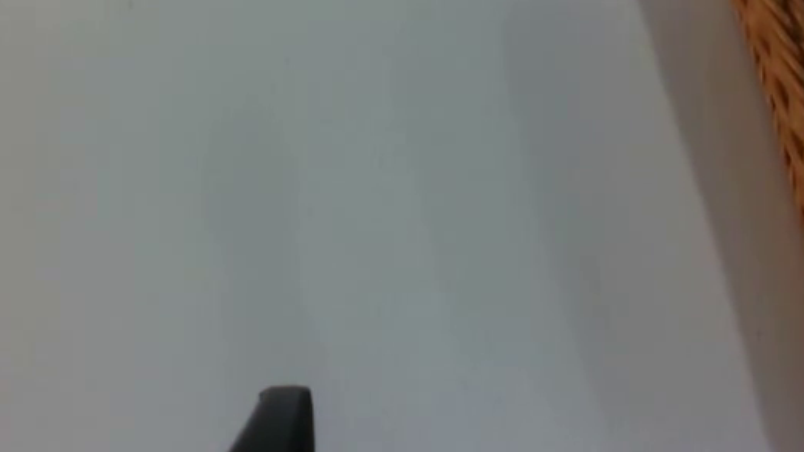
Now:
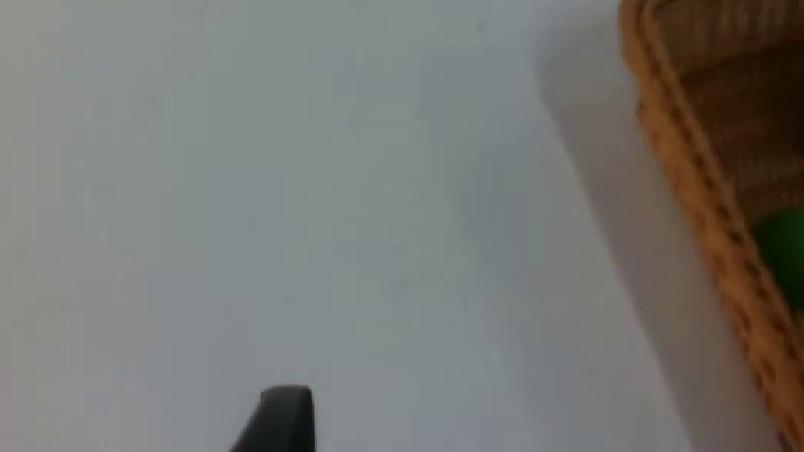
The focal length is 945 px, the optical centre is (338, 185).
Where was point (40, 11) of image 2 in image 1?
out of view
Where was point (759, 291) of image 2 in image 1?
out of view
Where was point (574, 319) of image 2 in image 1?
[630, 193]
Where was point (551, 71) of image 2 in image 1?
out of view
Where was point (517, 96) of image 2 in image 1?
out of view
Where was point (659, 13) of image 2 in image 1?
out of view
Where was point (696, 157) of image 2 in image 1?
[792, 26]
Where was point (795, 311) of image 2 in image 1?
out of view
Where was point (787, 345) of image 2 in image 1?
out of view
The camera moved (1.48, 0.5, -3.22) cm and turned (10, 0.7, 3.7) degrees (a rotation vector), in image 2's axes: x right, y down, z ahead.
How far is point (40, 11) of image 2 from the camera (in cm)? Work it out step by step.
In image 1: out of view, so can't triangulate
Depth by eye ≈ 52.2 cm
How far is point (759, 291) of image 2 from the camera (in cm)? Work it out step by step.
In image 1: out of view, so can't triangulate
Depth by eye ≈ 39.1 cm
